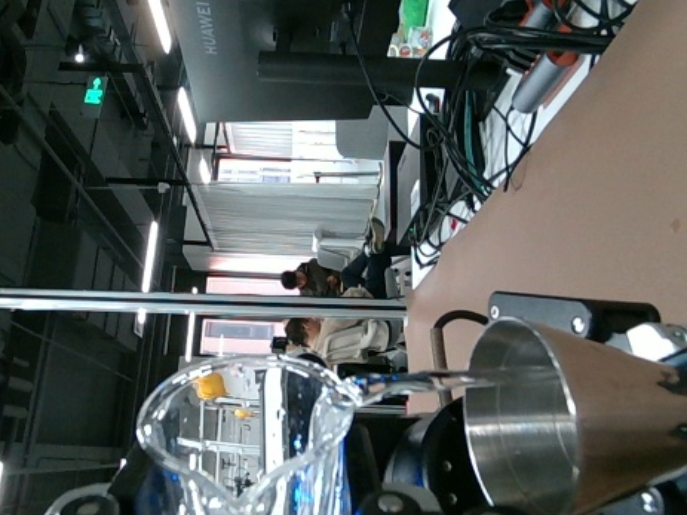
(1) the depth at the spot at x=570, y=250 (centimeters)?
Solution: 56.0 cm
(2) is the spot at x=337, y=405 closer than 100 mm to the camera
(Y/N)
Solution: N
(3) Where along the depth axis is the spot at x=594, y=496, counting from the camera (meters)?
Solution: 0.119 m
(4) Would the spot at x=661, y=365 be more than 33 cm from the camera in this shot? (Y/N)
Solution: N
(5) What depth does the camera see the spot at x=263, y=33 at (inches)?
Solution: 31.9 in
